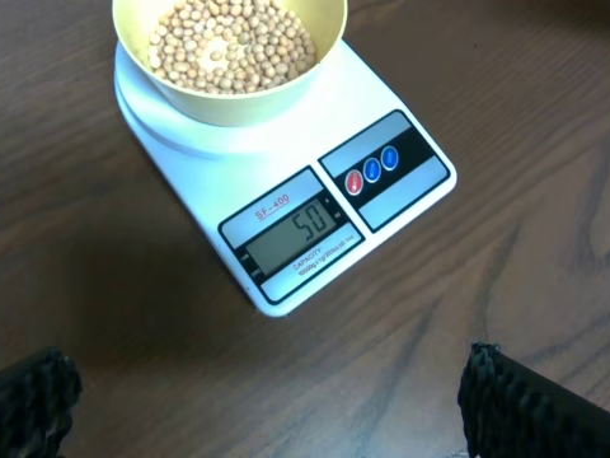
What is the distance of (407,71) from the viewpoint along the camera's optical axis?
0.31 metres

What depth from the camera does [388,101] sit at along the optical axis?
272mm

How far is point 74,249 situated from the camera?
0.773 feet

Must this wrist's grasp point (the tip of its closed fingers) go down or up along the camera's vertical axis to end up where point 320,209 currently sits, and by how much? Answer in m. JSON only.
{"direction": "up", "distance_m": 0.045}

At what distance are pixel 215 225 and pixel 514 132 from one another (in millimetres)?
220

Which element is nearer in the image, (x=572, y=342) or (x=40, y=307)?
(x=40, y=307)

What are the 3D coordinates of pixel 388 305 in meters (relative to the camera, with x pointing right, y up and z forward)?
(0.048, -0.045, 0.248)

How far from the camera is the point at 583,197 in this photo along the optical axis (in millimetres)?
289

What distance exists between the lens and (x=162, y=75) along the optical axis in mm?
222

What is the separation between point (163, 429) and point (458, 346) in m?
0.17

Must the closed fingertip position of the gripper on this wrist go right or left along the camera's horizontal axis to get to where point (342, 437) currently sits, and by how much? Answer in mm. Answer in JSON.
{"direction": "right", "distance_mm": 28}

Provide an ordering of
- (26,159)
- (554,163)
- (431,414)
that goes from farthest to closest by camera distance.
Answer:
(554,163)
(26,159)
(431,414)

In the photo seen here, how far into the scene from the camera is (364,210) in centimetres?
24.9

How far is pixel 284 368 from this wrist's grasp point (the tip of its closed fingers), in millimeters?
140

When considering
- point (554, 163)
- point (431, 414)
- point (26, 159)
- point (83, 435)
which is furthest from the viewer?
point (554, 163)

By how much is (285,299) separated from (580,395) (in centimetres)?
17.6

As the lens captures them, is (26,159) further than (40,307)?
Yes

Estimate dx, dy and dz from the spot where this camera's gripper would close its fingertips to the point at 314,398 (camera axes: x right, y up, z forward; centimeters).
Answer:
(1.3, -5.8, 13.0)

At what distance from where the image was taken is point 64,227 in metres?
0.24

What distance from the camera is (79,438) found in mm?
203

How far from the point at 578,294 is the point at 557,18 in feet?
0.74

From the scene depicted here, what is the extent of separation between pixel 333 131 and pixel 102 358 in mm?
188

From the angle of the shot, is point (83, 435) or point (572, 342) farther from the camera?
point (572, 342)

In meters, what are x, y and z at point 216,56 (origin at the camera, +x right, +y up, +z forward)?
(-0.051, 0.098, 0.232)

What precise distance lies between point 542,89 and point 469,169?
0.10 metres

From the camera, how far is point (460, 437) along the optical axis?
0.23 m

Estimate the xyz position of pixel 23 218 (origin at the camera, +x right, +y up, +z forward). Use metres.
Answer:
(-0.172, 0.007, 0.238)
